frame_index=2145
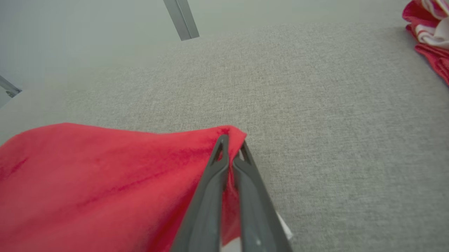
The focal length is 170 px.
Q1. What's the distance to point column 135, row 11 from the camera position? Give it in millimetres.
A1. Roughly 559 mm

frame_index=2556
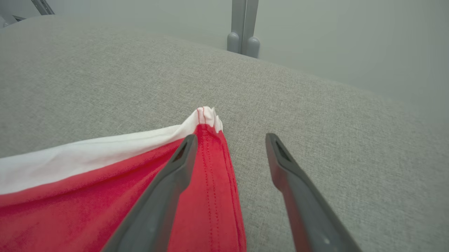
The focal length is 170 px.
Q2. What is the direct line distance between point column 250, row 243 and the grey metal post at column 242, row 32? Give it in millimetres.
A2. Roughly 547 mm

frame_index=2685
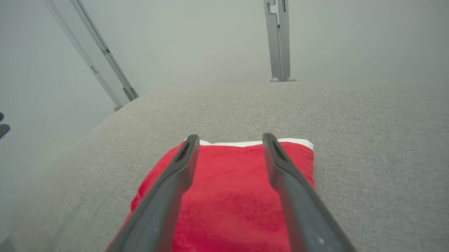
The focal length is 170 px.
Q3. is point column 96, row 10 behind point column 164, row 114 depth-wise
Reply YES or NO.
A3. YES

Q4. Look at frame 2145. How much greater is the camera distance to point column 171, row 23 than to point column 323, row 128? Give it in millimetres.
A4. Roughly 447 mm

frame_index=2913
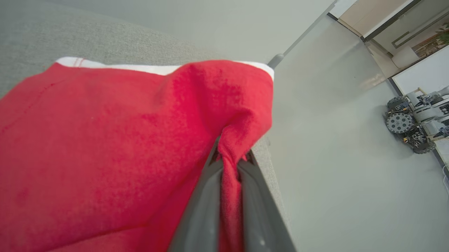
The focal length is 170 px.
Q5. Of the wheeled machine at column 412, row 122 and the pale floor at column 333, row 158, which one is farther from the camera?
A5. The wheeled machine

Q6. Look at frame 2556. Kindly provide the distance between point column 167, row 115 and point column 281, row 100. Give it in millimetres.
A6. Roughly 127 mm

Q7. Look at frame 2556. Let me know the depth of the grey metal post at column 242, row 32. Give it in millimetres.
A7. Roughly 525 mm

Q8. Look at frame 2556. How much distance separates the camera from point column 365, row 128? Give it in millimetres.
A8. Roughly 181 mm

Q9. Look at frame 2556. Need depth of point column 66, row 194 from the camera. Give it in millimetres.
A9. Roughly 119 mm

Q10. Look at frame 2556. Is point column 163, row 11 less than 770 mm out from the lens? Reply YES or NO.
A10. YES

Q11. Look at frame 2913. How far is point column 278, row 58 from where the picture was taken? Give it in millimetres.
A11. Roughly 698 mm

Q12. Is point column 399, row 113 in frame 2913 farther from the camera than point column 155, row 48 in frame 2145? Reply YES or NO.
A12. YES

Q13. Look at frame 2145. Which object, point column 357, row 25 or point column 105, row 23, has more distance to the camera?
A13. Point column 105, row 23

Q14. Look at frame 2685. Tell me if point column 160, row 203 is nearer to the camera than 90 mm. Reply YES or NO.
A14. YES

